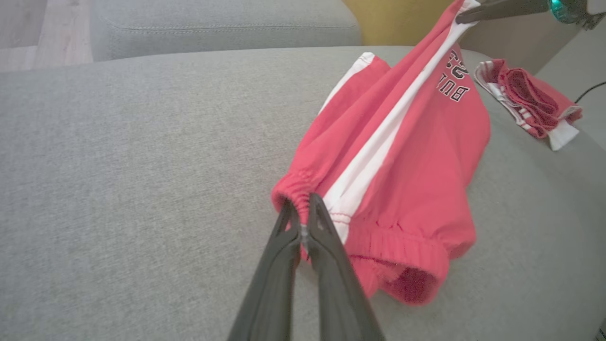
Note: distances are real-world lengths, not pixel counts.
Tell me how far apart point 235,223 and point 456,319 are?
0.18 m

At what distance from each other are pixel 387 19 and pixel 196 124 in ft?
1.87

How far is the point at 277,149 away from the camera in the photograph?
0.21 m

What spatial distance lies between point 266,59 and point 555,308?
0.41m

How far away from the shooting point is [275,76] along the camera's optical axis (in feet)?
0.90

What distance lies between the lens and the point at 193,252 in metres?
0.15

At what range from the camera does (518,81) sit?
347mm

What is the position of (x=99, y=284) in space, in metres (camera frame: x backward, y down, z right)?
(-0.129, 0.060, -0.118)

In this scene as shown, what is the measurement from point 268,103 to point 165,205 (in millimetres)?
141

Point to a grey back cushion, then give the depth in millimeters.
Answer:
(222, 24), 404 millimeters

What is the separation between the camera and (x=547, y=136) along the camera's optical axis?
1.086 feet

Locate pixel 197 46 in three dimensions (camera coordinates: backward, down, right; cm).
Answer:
(-39.5, -23.4, -18.3)

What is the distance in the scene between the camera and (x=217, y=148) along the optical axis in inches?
7.67

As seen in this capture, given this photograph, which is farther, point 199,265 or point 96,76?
point 96,76

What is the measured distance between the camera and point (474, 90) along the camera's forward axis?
24.0 cm

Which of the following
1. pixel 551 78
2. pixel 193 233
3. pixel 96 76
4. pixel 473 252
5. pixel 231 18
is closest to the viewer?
pixel 193 233

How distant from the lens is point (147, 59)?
0.26 meters

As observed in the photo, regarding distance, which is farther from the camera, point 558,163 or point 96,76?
point 558,163
